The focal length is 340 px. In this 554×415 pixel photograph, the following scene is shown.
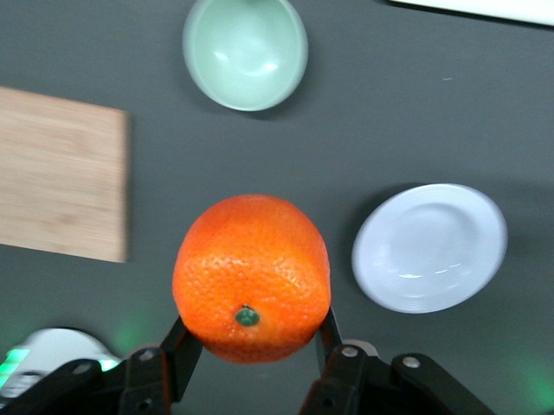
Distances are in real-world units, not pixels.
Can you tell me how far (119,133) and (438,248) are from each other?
501 millimetres

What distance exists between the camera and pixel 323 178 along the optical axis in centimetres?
49.4

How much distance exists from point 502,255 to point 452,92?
0.916ft

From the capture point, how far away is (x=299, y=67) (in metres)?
0.39

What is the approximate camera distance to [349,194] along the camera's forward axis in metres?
0.50

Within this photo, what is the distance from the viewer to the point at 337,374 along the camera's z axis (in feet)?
0.34

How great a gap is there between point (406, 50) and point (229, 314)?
1.421 feet

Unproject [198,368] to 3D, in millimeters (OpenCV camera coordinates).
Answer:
(-153, 297, 629)

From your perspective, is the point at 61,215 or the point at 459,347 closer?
the point at 61,215

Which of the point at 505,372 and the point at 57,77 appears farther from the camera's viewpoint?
the point at 505,372

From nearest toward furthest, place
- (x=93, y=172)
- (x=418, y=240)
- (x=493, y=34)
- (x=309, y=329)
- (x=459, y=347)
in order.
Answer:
(x=309, y=329) → (x=493, y=34) → (x=93, y=172) → (x=418, y=240) → (x=459, y=347)

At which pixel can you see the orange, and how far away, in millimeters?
[250,277], 121 millimeters

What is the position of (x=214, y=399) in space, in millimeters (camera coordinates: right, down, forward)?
(-129, 374, 659)

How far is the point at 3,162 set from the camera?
1.559ft

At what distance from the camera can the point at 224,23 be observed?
40.7 centimetres

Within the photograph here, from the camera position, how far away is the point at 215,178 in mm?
495

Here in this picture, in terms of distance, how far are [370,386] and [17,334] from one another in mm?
727

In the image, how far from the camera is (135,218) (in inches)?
20.42
